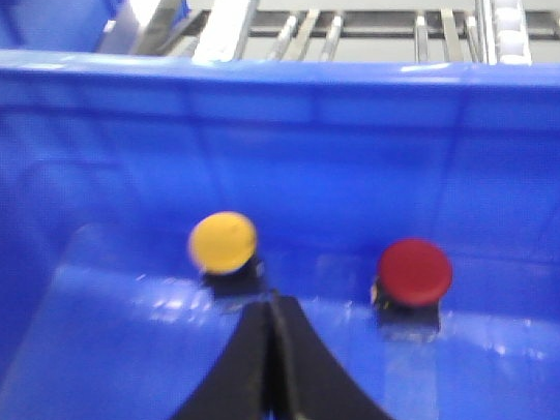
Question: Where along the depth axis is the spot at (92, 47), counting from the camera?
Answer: 51.0 centimeters

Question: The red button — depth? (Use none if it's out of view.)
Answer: 26.4 centimeters

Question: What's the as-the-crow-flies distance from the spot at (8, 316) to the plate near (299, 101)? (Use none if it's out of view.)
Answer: none

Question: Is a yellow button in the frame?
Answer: yes

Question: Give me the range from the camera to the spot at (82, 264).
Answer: 36.9 centimeters

